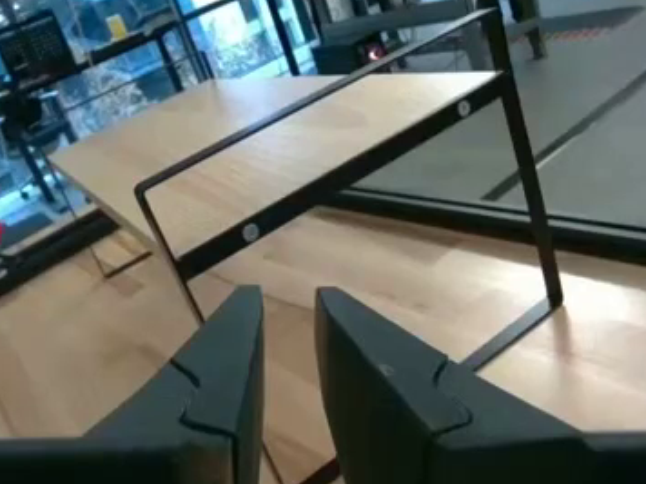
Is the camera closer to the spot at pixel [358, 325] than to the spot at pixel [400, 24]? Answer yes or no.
Yes
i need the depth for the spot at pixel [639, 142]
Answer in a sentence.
Looking through the camera, the spot at pixel [639, 142] is about 232 cm away.
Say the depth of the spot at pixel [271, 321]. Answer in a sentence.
The estimated depth of the spot at pixel [271, 321] from the camera is 45 cm.
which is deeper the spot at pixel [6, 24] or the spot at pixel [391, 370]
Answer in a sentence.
Between the spot at pixel [6, 24] and the spot at pixel [391, 370], the object deeper in the scene is the spot at pixel [6, 24].
